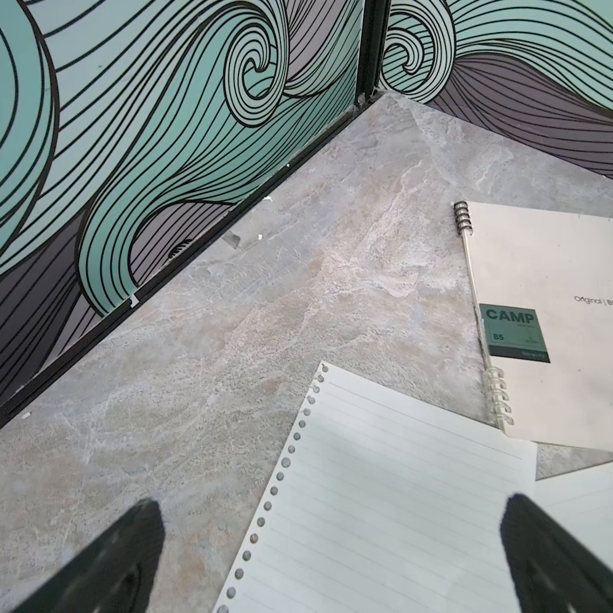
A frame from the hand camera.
Question: Sweeping a vertical line from the image's left edge toward its right, would it reach the beige CAMP notebook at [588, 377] before the lined page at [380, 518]?
Answer: No.

Question: To tow the beige CAMP notebook toward the nearer side edge of the picture, do you pull it right?
Answer: Yes.

